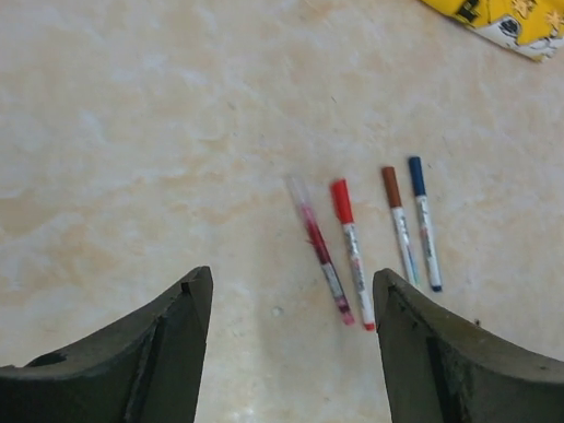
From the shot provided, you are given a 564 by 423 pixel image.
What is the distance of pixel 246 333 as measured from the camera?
33.9 cm

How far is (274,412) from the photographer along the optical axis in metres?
0.340

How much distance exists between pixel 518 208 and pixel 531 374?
0.524m

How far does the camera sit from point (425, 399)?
9.0cm

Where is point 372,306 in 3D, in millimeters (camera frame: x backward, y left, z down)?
(-394, -84, 89)

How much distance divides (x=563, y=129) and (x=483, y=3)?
23.2 cm

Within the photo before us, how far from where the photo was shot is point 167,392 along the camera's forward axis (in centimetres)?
9.7

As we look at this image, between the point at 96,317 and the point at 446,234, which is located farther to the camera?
the point at 446,234

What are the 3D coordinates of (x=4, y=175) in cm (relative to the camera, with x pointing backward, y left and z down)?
(-28.1, 18.1, -2.3)

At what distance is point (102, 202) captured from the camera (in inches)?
12.04

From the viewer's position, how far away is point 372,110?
43.2cm

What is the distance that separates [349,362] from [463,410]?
0.326 metres

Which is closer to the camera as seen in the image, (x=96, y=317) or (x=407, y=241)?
(x=96, y=317)

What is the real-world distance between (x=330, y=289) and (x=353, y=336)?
0.049 m

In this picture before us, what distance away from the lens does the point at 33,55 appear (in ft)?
0.985

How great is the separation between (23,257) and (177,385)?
0.225 m

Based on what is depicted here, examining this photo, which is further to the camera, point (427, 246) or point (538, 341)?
point (538, 341)

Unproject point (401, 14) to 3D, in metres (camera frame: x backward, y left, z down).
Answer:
(-0.472, -0.132, -0.217)

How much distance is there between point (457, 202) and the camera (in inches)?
18.49

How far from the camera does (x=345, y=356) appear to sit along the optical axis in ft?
1.238

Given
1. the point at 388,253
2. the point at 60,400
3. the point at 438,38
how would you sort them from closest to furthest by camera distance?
the point at 60,400
the point at 388,253
the point at 438,38

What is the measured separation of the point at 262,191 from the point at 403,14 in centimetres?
27.4

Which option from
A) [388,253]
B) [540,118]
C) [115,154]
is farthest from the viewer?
[540,118]
